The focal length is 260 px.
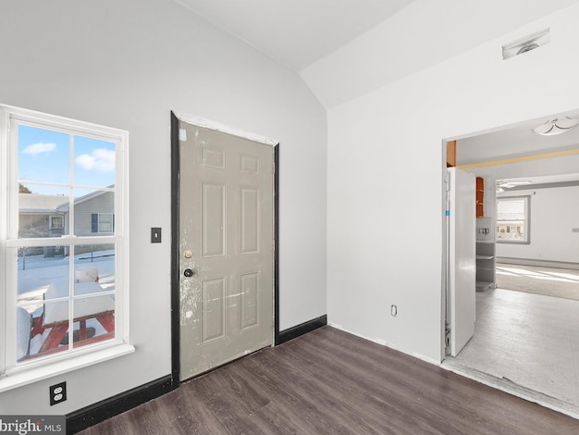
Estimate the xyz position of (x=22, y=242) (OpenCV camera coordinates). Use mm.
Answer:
(-1662, 158, 1600)

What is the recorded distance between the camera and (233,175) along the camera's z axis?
8.51 ft

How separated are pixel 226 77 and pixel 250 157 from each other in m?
0.81

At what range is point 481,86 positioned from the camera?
7.52 ft

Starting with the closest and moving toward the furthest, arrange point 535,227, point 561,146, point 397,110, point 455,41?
point 455,41, point 397,110, point 561,146, point 535,227

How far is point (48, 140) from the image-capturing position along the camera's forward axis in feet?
5.58

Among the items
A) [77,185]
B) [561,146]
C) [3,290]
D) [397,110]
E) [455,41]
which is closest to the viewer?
[3,290]

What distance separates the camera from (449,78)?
2.47 meters

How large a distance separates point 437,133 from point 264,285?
2391 millimetres

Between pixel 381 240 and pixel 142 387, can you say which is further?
pixel 381 240

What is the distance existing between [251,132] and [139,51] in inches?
44.4

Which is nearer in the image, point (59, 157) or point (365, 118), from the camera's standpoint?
point (59, 157)

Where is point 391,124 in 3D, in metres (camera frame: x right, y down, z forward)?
(1.16, -1.06, 2.91)

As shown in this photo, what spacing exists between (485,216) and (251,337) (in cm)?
585

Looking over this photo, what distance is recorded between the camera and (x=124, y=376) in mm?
1916

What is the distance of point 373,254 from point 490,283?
14.0 ft

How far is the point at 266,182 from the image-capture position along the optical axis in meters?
2.88

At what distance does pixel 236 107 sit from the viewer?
2.61 m

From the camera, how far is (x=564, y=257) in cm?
805

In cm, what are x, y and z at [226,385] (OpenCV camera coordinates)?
(-55, 146, 223)

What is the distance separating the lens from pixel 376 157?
304 centimetres

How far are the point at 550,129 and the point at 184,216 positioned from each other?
4.91 m

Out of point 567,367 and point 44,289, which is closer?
point 44,289
